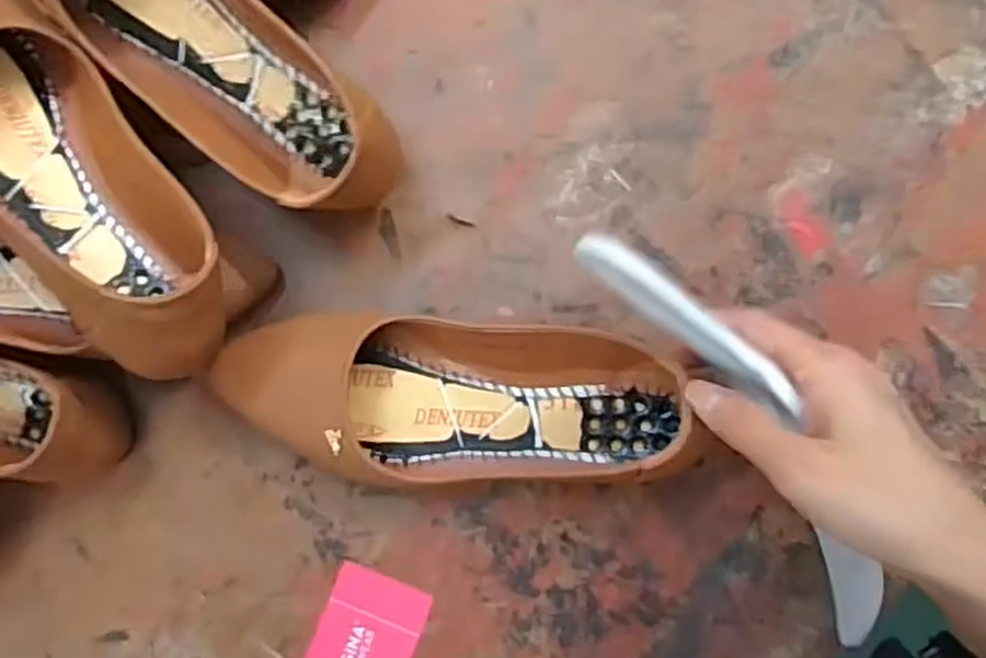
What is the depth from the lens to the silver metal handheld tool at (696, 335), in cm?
32.7
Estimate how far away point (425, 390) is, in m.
0.381
